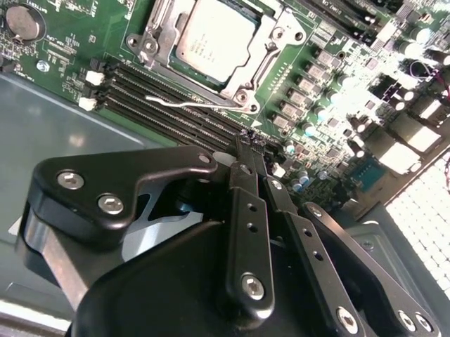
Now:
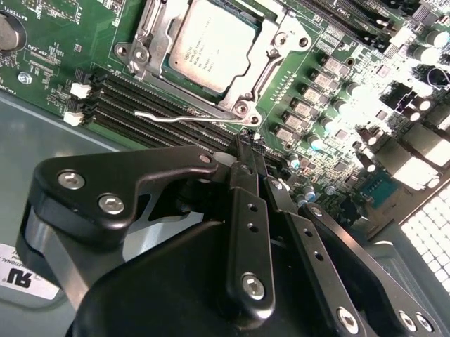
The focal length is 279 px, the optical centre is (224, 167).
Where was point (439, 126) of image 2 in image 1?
[421, 115]
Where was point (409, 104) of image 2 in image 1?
[395, 95]
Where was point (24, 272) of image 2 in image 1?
hidden
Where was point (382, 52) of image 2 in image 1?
[369, 46]
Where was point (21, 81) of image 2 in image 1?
[39, 69]
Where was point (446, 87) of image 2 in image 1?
[427, 79]
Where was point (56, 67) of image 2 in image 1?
[72, 56]
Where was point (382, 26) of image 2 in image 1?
[370, 22]
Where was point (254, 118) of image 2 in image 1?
[253, 106]
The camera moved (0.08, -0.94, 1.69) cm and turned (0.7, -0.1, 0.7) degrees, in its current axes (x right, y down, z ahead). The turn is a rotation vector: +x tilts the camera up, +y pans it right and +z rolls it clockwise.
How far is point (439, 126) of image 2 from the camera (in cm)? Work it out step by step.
In image 1: (421, 115)
Lens distortion: small
Without the rotation = (421, 115) rotated by (-0.7, 0.1, -0.7) degrees = (421, 116)
Shift in x = 421 - 439 = -18 px
Pixels from centre = 421 - 224 = 197 px
Depth = (focal length · move right - pixels from centre · move ahead) / shift = (279 · 0.08 - 197 · 1.69) / (-18) = (22.32 - 332.93) / (-18) = -310.61 / (-18) = 17.3 cm
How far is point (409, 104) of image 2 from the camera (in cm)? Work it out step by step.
In image 1: (395, 95)
Lens distortion: small
Without the rotation = (395, 95) rotated by (-0.7, 0.1, -0.7) degrees = (394, 96)
Shift in x = 394 - 409 = -15 px
Pixels from centre = 394 - 224 = 170 px
Depth = (focal length · move right - pixels from centre · move ahead) / shift = (279 · 0.08 - 170 · 1.69) / (-15) = (22.32 - 287.3) / (-15) = -264.98 / (-15) = 17.7 cm
